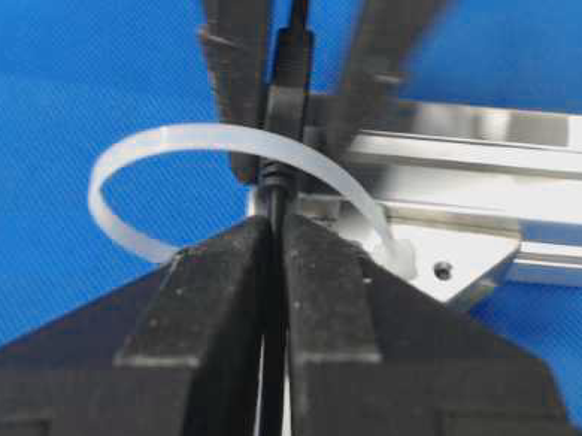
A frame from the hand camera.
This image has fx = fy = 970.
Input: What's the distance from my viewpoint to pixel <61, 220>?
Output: That's 0.227 m.
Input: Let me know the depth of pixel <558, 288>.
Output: Maybe 0.221 m.
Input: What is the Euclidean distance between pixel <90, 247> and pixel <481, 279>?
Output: Looks like 0.089 m.
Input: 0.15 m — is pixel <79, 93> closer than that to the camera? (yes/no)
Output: No
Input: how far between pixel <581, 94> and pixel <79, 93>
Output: Estimated: 0.129 m.
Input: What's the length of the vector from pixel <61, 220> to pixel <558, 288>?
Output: Best guess: 0.116 m.
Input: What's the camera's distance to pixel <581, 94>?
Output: Somewhere near 0.251 m.
